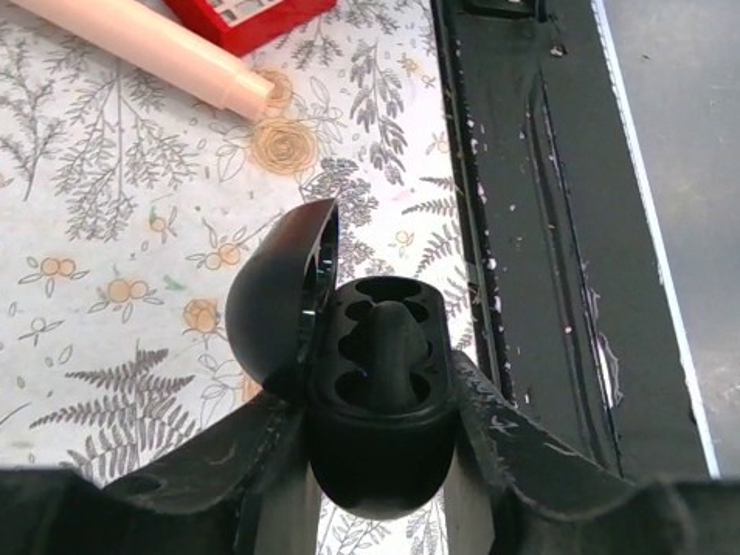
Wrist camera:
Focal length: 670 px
If I drew a straight line from pixel column 47, row 321 to pixel column 557, row 144, how long would it be in inches? 13.0 inches.
Is pixel column 95, row 360 more distant from the camera than 28 inches? (Y/N) N.
How far is pixel column 731, row 434 from where the picture was taken in inches? 15.9 inches.
I'd like to know which is nearer the camera: pixel column 441, row 527 or pixel column 557, row 144. Pixel column 441, row 527.
